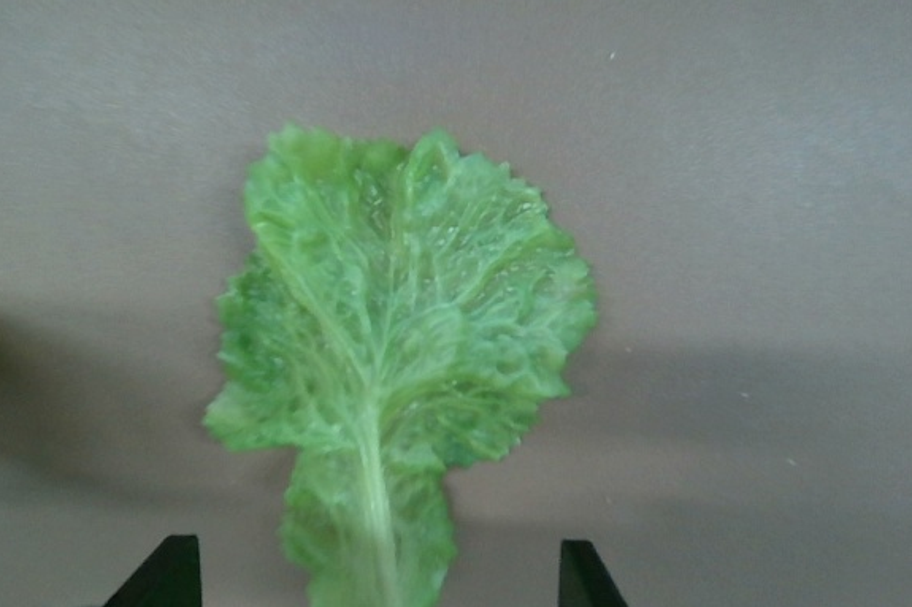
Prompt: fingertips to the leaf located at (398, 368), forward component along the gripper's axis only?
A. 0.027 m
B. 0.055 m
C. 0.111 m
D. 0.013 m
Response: A

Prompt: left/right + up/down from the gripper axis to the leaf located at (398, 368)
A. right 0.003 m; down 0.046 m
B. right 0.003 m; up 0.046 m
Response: B

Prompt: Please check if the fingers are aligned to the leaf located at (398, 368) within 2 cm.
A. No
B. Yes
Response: A

